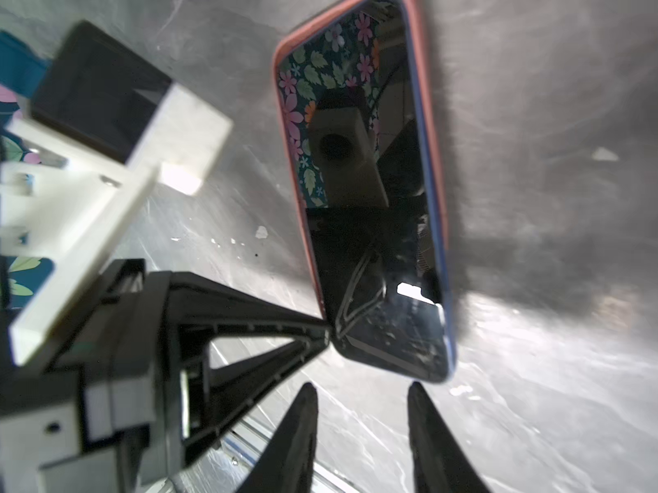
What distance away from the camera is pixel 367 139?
4.67 inches

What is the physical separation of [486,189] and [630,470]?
120 mm

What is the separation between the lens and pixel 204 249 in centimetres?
25.0

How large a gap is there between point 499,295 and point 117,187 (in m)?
0.15

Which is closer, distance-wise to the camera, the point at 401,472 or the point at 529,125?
the point at 529,125

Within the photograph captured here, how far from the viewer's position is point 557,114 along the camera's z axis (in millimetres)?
81

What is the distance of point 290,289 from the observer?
19.4cm

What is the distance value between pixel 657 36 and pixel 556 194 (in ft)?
0.15

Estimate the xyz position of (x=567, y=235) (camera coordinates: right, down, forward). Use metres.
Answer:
(0.084, -0.004, 0.089)

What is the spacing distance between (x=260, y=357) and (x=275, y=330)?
2.7cm

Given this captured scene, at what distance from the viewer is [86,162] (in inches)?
3.76

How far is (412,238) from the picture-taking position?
118 millimetres

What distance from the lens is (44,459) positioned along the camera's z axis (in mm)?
75

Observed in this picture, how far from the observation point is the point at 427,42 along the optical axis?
9.7 cm

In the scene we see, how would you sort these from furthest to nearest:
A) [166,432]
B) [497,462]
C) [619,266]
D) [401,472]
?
[401,472], [497,462], [166,432], [619,266]

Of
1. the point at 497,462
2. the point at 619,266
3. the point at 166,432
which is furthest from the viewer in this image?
the point at 497,462

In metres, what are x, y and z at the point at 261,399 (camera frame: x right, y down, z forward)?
(-0.031, 0.068, 0.137)

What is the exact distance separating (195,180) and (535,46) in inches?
4.85

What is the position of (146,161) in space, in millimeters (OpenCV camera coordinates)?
(-60, -27, 99)

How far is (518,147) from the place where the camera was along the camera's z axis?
90 mm

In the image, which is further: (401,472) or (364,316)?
(401,472)

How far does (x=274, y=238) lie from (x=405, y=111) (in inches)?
4.45

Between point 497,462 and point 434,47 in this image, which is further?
point 497,462
